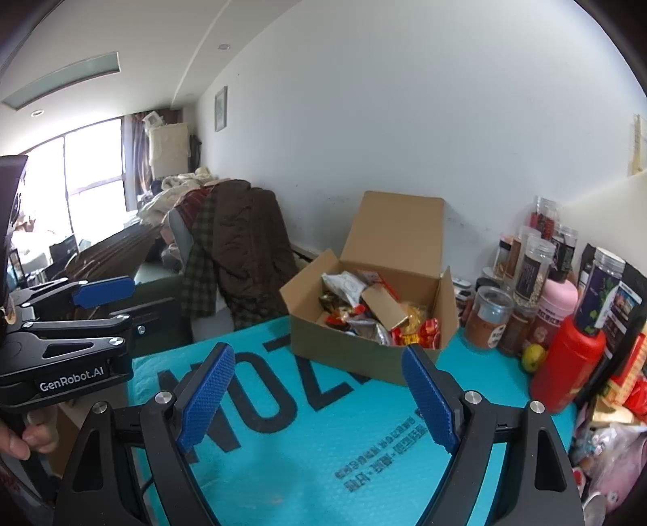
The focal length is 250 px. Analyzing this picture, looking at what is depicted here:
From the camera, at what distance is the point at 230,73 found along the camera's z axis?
1.366 meters

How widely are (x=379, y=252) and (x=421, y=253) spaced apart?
9.5cm

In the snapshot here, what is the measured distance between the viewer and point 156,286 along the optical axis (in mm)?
899

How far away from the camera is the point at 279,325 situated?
0.484 metres

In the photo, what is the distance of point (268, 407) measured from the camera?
31.1 centimetres

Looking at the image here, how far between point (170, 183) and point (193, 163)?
780 millimetres

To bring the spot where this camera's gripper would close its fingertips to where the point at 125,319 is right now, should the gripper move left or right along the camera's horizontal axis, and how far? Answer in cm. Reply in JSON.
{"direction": "left", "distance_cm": 10.1}

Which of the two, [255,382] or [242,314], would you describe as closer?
[255,382]

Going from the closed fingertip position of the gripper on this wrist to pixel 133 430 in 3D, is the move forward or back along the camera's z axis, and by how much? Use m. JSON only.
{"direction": "back", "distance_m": 0.075}

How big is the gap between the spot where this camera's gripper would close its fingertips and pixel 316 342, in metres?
0.251

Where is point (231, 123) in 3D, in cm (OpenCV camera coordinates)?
(-65.5, -115.1, 153.6)

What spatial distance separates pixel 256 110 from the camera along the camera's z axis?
3.974 feet

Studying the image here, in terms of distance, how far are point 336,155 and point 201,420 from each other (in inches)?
36.43

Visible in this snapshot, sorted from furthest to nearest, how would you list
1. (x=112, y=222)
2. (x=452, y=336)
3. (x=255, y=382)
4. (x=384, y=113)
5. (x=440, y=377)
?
1. (x=112, y=222)
2. (x=384, y=113)
3. (x=255, y=382)
4. (x=452, y=336)
5. (x=440, y=377)

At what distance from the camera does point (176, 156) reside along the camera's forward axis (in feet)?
7.631

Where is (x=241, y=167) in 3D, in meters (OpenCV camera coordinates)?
(-0.530, -0.747, 1.544)

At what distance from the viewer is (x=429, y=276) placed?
0.491 meters

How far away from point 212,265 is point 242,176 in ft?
3.240

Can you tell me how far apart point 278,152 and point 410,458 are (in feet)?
4.212

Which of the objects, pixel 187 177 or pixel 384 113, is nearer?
pixel 384 113

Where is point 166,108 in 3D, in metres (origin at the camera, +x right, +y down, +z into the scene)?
(-1.982, -2.187, 2.246)

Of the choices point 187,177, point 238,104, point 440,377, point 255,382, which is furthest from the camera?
point 187,177

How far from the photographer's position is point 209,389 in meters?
0.085

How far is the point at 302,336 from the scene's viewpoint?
381 mm

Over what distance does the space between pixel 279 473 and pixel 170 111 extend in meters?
3.704

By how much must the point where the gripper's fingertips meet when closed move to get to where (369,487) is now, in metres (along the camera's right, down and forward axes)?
(0.057, 0.204, 0.074)
